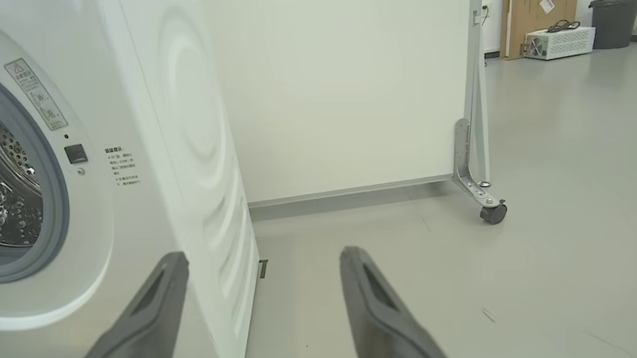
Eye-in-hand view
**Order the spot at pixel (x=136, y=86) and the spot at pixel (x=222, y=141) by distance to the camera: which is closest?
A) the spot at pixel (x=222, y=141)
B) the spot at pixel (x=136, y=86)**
B

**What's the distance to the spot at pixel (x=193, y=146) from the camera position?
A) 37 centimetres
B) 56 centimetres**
B

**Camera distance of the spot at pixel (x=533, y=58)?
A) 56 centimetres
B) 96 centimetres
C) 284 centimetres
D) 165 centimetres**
C

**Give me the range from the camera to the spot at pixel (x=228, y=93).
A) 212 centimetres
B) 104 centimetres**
B

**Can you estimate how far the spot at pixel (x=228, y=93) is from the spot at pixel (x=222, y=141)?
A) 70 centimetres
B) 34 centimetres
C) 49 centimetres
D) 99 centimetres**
B

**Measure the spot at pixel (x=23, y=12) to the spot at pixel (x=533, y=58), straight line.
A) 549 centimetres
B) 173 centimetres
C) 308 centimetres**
C

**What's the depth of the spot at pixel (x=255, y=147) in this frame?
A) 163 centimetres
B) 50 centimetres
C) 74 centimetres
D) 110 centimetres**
D

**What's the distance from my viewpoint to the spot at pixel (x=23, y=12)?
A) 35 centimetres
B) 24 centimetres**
A

